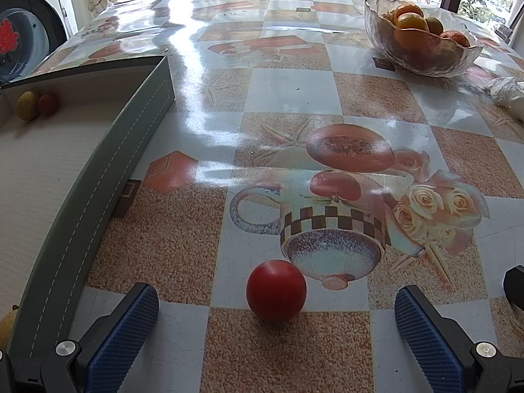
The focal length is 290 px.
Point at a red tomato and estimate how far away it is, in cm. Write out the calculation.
Pixel: (277, 291)
Endpoints: (246, 290), (306, 290)
Size in the image = 306 - 246 = 60 px
Real size ≈ 2.1 cm
Distance = focal length · real size / size in the image = 290 · 2.1 / 60 = 10.2 cm
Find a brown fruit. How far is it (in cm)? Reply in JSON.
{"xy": [435, 27], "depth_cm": 24.3}
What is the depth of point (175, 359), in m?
0.097
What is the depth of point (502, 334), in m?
0.099
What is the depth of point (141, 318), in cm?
9.2
